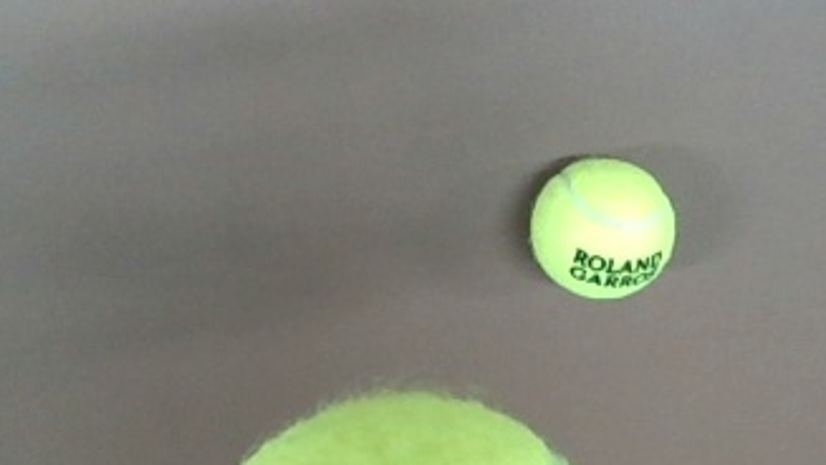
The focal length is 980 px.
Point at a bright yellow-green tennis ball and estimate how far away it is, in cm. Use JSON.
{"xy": [602, 216], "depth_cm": 43.9}
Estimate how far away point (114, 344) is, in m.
0.525
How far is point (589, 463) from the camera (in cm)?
54.3
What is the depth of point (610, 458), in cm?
54.1
